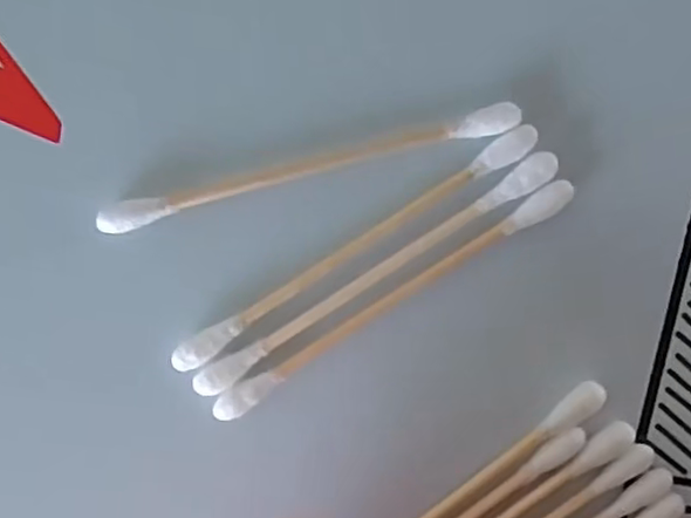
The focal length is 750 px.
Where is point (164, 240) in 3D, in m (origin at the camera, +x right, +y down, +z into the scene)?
(-0.031, -0.003, 0.129)

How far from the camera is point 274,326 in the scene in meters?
0.128

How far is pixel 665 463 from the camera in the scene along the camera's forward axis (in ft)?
0.431

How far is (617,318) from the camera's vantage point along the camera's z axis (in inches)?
5.15

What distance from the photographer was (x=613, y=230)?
12.8 cm

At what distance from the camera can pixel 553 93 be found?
0.412 feet

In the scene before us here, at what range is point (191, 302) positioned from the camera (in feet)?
0.430

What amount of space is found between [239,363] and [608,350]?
0.065 meters

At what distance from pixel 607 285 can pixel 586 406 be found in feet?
0.070

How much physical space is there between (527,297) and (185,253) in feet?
0.196

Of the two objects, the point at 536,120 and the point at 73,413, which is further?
the point at 73,413

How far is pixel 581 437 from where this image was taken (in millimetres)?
129

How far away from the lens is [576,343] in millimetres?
132

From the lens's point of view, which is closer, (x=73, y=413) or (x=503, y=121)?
(x=503, y=121)

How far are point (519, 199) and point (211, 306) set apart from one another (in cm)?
5.6

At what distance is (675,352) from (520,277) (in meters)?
0.031

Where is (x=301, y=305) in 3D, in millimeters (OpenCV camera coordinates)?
(-7, 8, 128)

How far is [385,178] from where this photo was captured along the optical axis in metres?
0.129

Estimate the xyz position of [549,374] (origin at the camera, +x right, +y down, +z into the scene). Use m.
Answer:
(0.037, 0.021, 0.133)

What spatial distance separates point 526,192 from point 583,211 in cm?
1.2
